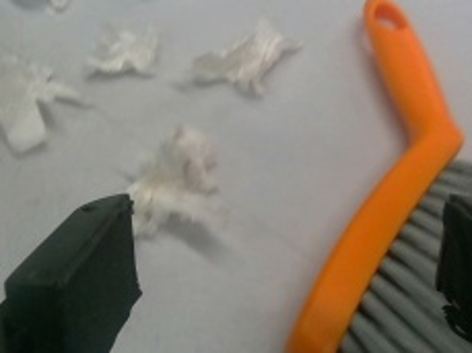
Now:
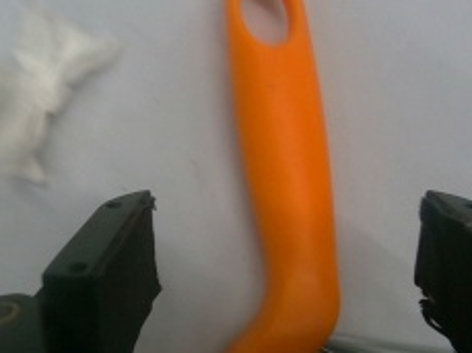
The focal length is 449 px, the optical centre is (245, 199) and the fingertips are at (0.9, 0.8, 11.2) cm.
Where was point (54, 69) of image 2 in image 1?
[272, 44]
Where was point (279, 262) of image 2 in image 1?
[410, 126]
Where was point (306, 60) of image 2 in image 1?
[412, 41]
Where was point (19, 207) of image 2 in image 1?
[245, 109]
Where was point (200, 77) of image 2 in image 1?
[349, 58]
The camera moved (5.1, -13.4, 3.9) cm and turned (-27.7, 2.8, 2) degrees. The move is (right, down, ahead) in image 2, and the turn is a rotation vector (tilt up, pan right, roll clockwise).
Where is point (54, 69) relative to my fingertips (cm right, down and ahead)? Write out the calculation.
Same point in image 1: (272, 44)
Lens distortion: small
With the camera's turn undone = (272, 44) rotated by (27.7, -2.8, -2) degrees = (243, -278)
Parallax in y = -278 - 69 = -347 px
Pixels from centre = -278 - 199 = -477 px
Depth = (focal length * move down - pixels from centre * move ahead) / parallax = (449 * (-13.4) - (-477) * 3.9) / (-347) = (-6016.6 - (-1860.3)) / (-347) = -4156.3 / (-347) = 12.0 cm
Right of the camera = (x - centre x) * depth / focal length = (54 - 245) * 12.0 / 449 = -5.1 cm
Down from the camera = (y - centre y) * depth / focal length = (69 - 199) * 12.0 / 449 = -3.5 cm
From the fingertips = (right, down, depth) - fingertips = (-5.1, -3.5, 12.0) - (0.9, 0.8, 11.2) = (-6.0, -4.3, 0.8) cm
Would closing now pinch that exact spot? no
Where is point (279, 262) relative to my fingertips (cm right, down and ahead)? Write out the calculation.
Same point in image 1: (410, 126)
Lens distortion: small
With the camera's turn undone = (410, 126) rotated by (27.7, -2.8, -2) degrees = (413, -142)
Parallax in y = -142 - 262 = -404 px
Pixels from centre = -142 - 199 = -341 px
Depth = (focal length * move down - pixels from centre * move ahead) / parallax = (449 * (-13.4) - (-341) * 3.9) / (-404) = (-6016.6 - (-1329.9)) / (-404) = -4686.7 / (-404) = 11.6 cm
Right of the camera = (x - centre x) * depth / focal length = (279 - 245) * 11.6 / 449 = 0.9 cm
Down from the camera = (y - centre y) * depth / focal length = (262 - 199) * 11.6 / 449 = 1.6 cm
From the fingertips = (right, down, depth) - fingertips = (0.9, 1.6, 11.6) - (0.9, 0.8, 11.2) = (0.0, 0.8, 0.4) cm
Would closing now pinch that exact spot? yes
